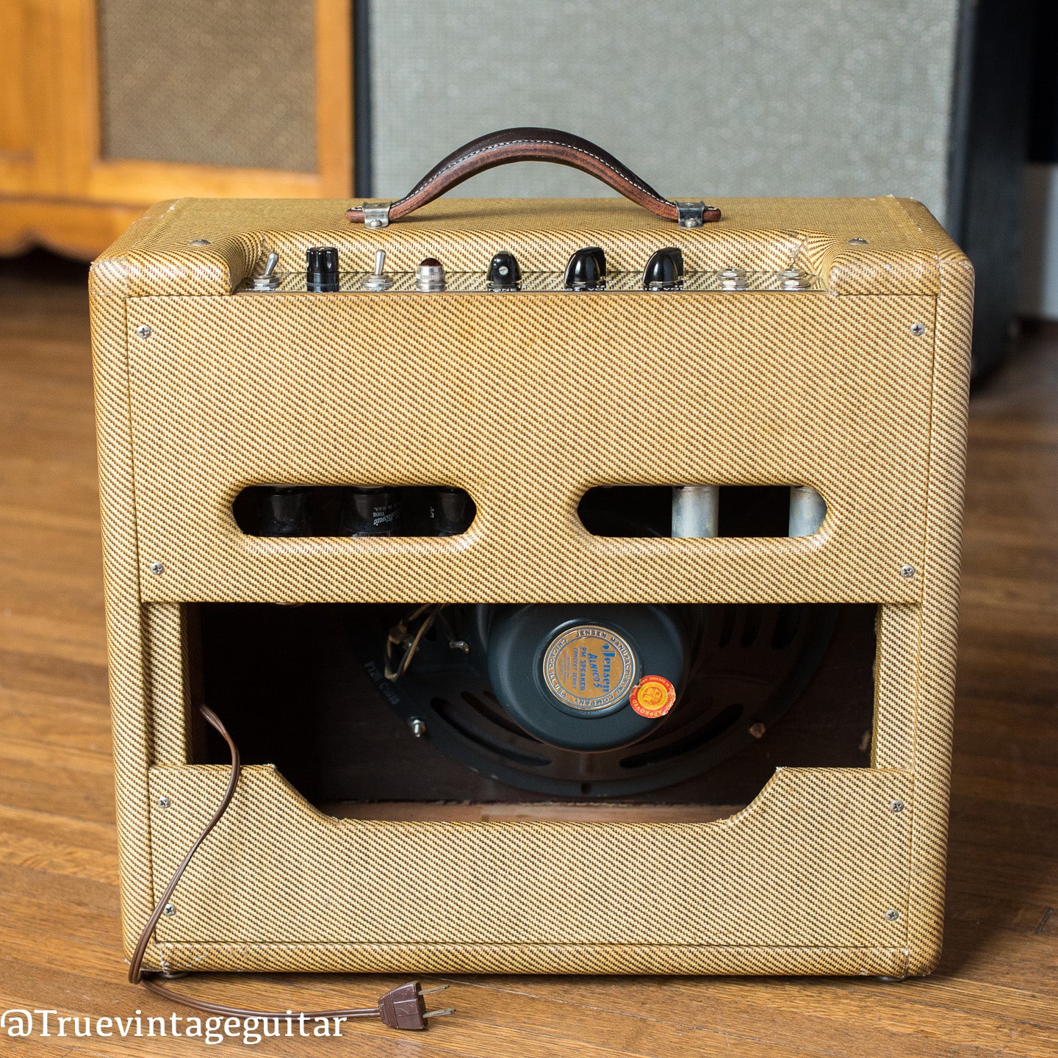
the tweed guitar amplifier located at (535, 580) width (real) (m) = 0.51
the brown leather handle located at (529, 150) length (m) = 0.22
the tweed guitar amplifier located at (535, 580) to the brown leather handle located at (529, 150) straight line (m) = 0.26
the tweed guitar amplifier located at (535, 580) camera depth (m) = 1.36
